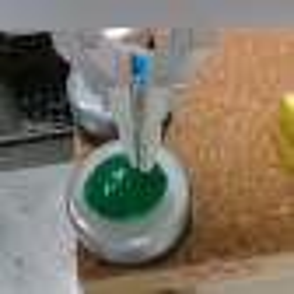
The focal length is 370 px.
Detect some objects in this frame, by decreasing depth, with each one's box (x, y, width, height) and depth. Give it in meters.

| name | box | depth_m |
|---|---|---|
| black keyboard | [18, 66, 56, 56] | 1.803 |
| round silver tin | [66, 28, 84, 112] | 0.229 |
| round silver tin | [66, 140, 123, 122] | 0.188 |

